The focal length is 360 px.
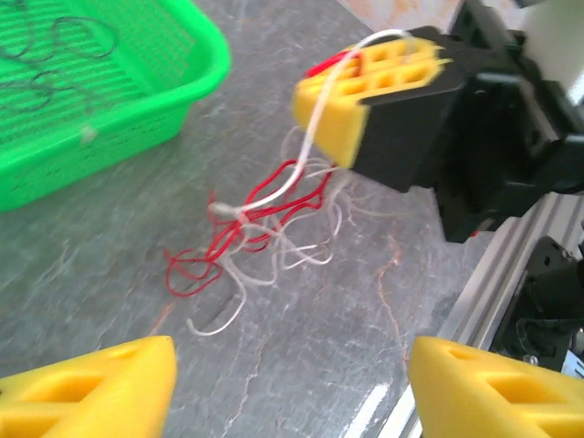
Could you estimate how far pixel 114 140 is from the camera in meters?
0.28

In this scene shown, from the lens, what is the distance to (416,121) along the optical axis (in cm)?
14.2

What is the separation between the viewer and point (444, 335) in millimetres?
351

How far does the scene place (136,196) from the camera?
1.051ft

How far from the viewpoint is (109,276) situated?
0.28 meters

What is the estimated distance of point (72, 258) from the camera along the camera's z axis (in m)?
0.28

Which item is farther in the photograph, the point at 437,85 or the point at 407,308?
the point at 407,308

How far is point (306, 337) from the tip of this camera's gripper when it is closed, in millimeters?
224

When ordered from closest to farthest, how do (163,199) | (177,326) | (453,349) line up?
(453,349) → (177,326) → (163,199)

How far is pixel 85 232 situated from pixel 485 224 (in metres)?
0.29

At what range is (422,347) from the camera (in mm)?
87

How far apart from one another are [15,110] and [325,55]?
0.39m

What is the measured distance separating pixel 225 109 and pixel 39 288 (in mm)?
253

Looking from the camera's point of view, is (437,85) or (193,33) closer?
(437,85)

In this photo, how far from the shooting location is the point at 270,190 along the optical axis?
1.214 ft

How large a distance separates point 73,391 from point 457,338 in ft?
1.19

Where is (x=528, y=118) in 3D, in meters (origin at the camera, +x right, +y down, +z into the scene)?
(0.089, -0.037, 0.131)

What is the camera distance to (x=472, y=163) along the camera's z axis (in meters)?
0.15

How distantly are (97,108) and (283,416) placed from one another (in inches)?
12.75

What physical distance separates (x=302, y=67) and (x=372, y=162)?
1.234 feet

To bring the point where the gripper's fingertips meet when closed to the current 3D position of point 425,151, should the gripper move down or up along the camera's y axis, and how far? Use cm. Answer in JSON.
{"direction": "up", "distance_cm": 6.4}

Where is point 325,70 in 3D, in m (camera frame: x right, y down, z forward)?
(0.017, -0.068, 0.162)

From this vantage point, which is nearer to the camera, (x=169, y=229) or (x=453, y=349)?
(x=453, y=349)

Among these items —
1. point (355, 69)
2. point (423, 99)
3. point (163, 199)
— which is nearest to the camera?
point (423, 99)

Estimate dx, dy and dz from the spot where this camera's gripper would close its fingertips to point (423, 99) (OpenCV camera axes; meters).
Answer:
(0.050, -0.080, 0.040)

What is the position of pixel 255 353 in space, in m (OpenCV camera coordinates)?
(-0.026, 0.107, 0.288)

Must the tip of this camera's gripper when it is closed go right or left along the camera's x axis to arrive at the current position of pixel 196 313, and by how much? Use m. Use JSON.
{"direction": "left", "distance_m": 0.074}
